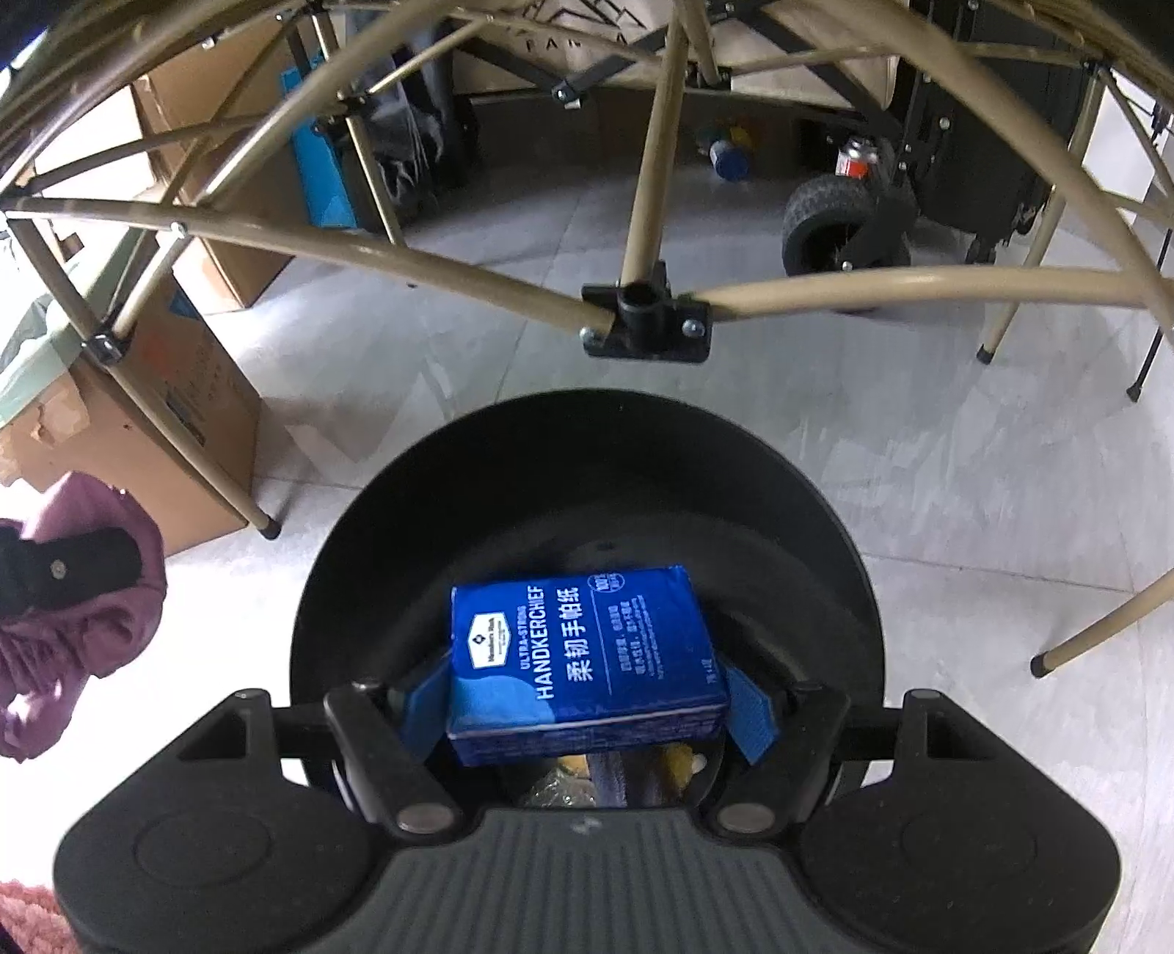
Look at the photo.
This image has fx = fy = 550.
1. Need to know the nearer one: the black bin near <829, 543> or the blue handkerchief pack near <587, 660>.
the blue handkerchief pack
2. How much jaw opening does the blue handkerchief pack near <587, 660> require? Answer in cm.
6.2cm
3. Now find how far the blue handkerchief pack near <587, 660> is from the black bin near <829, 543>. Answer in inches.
4.7in
